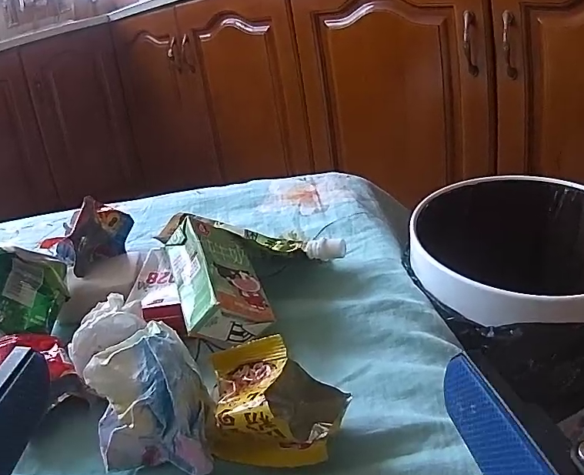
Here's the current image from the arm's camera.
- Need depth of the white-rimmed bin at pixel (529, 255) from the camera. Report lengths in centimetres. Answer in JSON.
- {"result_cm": 43.8}
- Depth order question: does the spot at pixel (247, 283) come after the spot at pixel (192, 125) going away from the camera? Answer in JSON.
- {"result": false}
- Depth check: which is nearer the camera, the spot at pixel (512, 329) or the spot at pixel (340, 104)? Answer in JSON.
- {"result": "spot at pixel (512, 329)"}
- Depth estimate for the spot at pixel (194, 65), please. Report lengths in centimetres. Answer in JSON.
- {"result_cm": 131.6}
